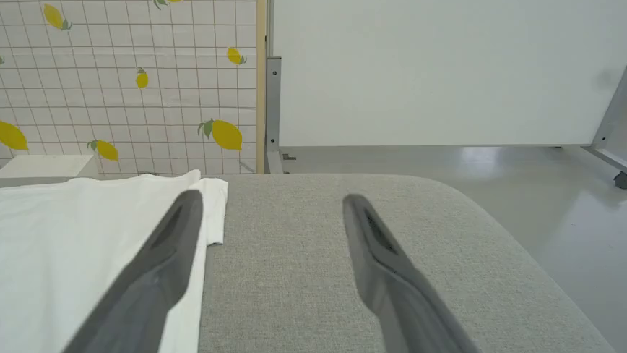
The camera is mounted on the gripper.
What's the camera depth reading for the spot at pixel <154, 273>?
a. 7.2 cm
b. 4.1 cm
a
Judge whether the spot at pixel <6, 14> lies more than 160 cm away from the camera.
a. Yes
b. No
b
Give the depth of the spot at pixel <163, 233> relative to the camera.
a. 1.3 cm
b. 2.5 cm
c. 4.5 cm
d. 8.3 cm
d
